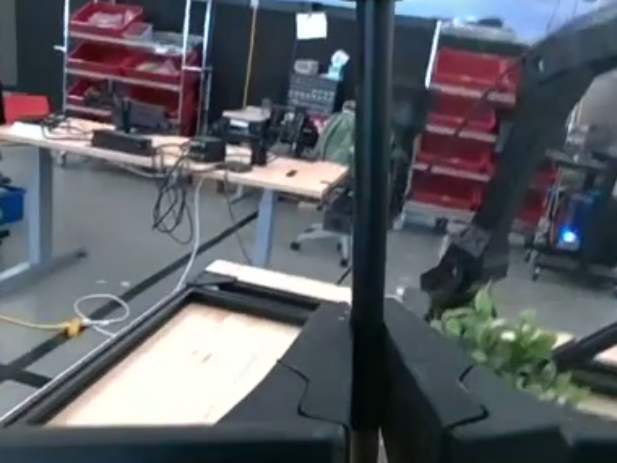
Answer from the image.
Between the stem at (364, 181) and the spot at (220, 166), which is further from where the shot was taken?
spot at (220, 166)

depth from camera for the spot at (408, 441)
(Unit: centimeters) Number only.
7.4

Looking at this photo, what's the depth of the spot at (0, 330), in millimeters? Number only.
2182

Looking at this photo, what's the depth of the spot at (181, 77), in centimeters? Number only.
435.8

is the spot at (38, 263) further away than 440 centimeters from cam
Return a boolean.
False

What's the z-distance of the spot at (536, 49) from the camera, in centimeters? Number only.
56.9

